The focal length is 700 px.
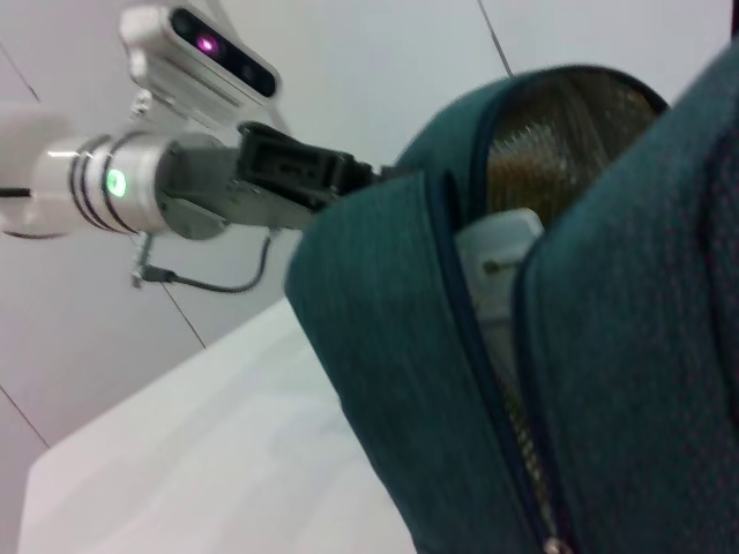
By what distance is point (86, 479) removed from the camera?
54.5cm

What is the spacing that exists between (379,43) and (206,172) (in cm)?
57.3

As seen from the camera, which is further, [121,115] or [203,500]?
[121,115]

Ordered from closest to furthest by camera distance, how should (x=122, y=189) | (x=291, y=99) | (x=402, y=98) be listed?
(x=122, y=189) → (x=402, y=98) → (x=291, y=99)

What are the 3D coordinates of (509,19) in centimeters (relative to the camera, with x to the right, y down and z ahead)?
(11.7, -23.0, 62.0)

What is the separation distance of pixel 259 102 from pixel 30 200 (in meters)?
0.15

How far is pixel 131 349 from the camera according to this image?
1.41 metres

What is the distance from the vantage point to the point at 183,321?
144.1cm

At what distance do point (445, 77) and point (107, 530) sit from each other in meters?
0.55

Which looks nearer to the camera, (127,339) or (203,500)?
(203,500)

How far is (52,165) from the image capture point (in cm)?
40.0

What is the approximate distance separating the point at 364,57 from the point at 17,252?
83.3 centimetres

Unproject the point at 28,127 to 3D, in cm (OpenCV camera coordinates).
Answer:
(-21.1, -9.2, 42.7)

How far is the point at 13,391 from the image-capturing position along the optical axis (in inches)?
53.76

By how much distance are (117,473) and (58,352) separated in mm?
949

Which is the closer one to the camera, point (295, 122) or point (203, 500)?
point (203, 500)

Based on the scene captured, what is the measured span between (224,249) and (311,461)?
1058mm

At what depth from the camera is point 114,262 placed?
138.3 centimetres

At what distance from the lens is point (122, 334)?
140.2 cm

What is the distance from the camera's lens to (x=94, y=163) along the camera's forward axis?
37.4cm

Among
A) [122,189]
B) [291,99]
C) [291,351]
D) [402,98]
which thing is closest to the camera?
[122,189]

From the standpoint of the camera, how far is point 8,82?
134.9 centimetres

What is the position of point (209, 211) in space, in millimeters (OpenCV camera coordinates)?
(-84, -34, 352)
